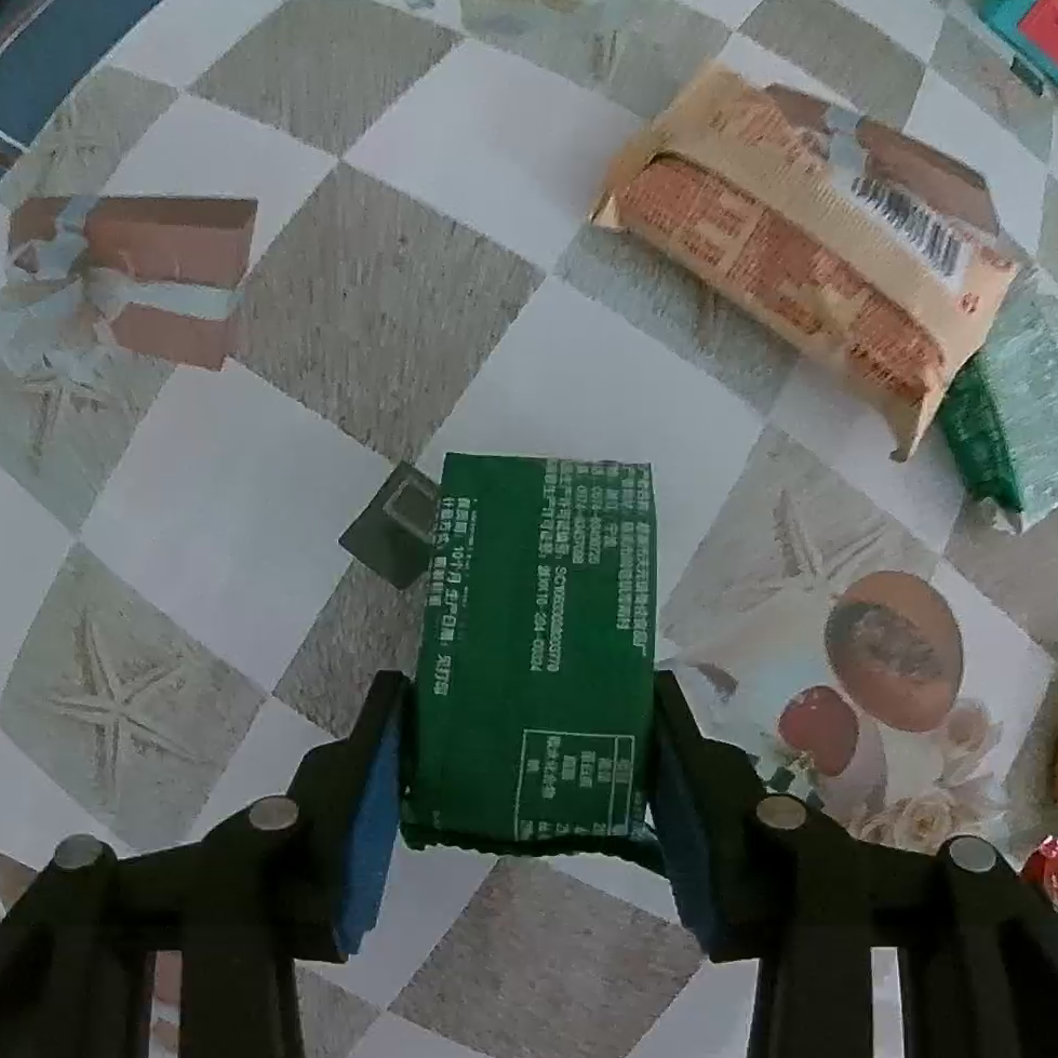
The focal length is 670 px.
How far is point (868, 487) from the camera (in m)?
0.160
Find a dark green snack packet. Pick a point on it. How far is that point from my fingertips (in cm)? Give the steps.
Where the fingertips would meet: pixel (517, 692), depth ≈ 13.1 cm
Dark green snack packet: pixel (538, 653), depth ≈ 10.7 cm
Forward = object depth - fingertip depth = 10.7 - 13.1 = -2.4 cm
Right of the fingertips ≈ 0.4 cm
Down from the fingertips ≈ -1.3 cm
Straight-line distance = √(forward² + right² + down²) = √((-2.4)² + 0.4² + (-1.3)²) = 2.8 cm
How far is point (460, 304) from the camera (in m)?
0.157
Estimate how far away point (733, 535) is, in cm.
15.6
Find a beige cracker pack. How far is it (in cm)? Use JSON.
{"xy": [814, 253], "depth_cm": 12.9}
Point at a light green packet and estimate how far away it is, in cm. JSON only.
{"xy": [1030, 415], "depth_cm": 13.8}
